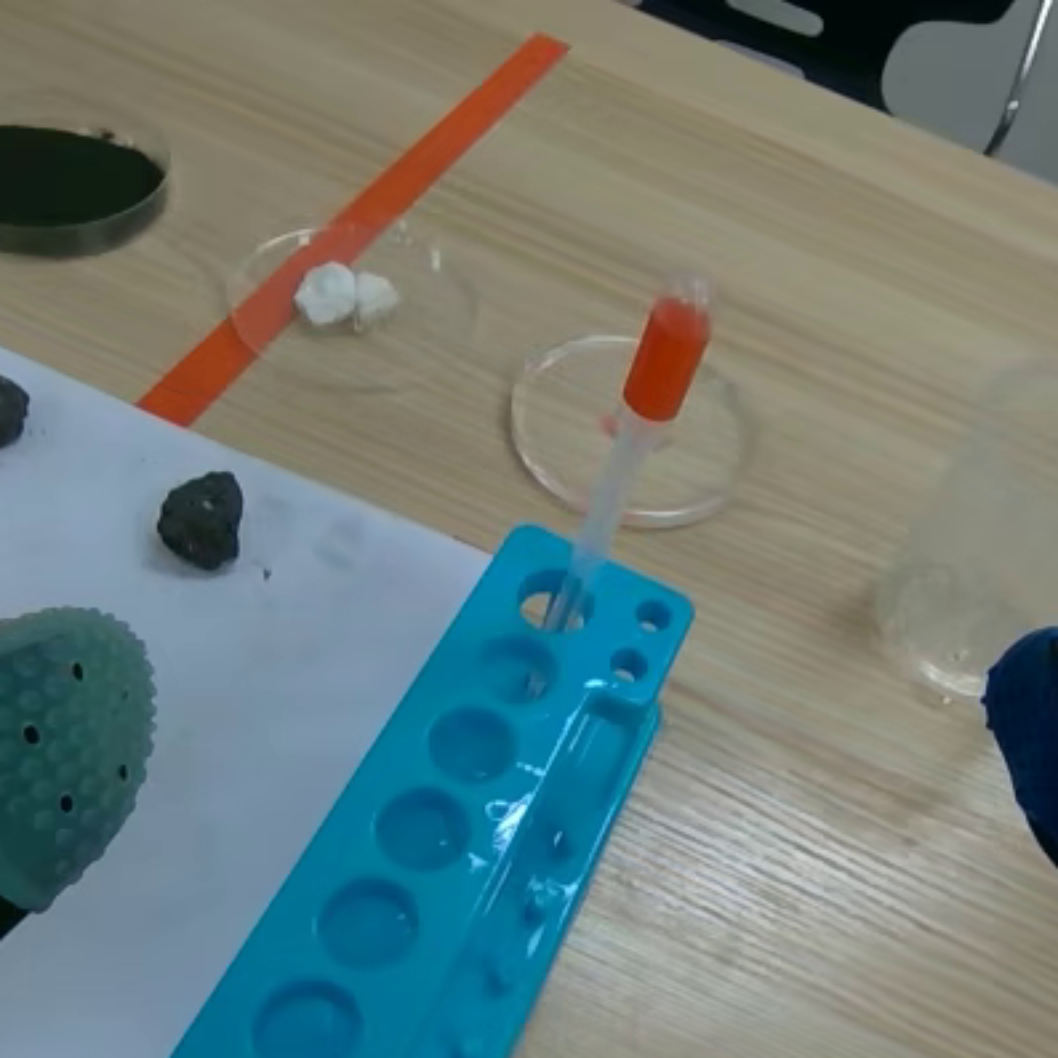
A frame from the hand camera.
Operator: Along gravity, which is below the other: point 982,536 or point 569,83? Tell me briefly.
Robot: Point 569,83 is lower.
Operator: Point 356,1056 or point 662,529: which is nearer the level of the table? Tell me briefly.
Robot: It's point 662,529.
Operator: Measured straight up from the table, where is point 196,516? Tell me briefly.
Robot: It's 1.7cm up.
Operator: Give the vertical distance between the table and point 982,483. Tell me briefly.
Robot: It's 8.2cm up.
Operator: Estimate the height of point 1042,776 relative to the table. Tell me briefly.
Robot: Its height is 19.4cm.
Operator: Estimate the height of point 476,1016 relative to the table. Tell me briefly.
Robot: Its height is 1.5cm.
